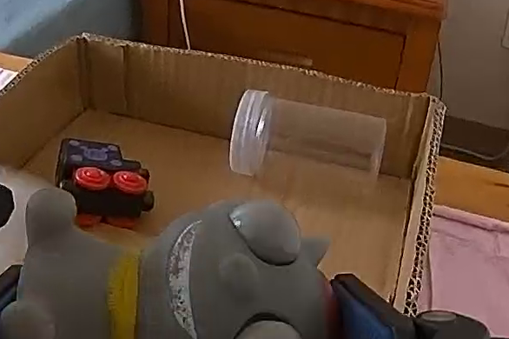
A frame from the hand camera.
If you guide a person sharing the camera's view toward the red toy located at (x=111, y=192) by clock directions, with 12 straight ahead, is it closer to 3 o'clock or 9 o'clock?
9 o'clock.
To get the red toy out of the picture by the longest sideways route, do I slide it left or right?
Right.
